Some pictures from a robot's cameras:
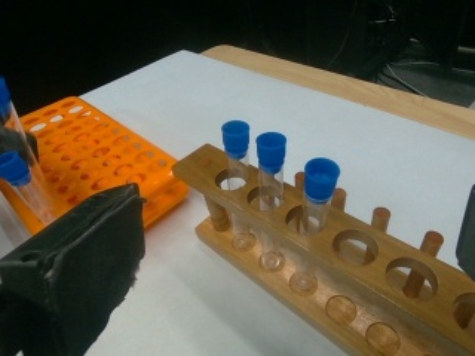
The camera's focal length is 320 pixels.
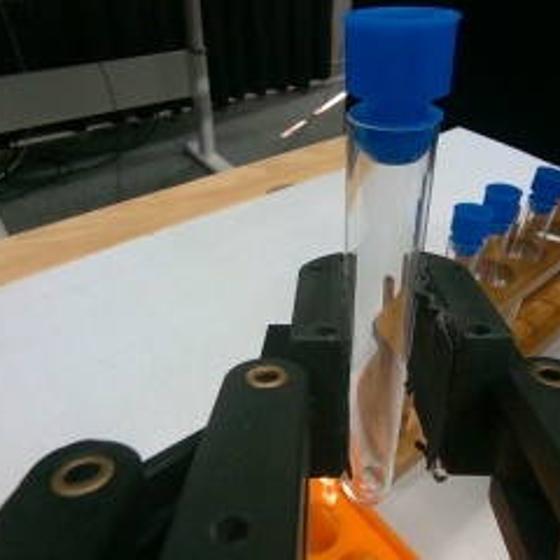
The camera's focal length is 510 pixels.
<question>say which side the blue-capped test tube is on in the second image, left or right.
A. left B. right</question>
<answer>B</answer>
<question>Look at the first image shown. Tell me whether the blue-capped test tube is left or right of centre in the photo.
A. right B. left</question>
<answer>A</answer>
